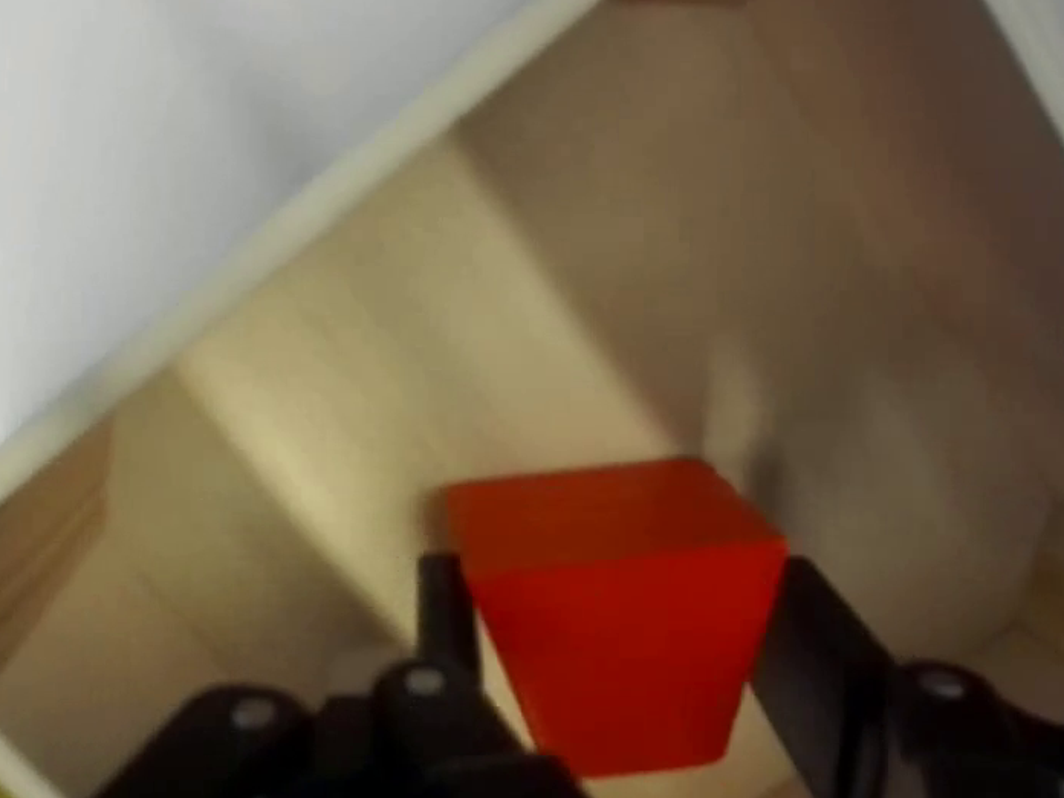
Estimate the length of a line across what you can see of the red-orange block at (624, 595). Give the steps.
Physical size ≈ 4.6 cm
Opposite edges: (611, 468), (643, 770)
Size in the image = √((643 - 611)² + (770 - 468)²) = 304 px
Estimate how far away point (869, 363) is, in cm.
17.5
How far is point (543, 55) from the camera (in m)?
0.160
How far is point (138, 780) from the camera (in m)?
0.107
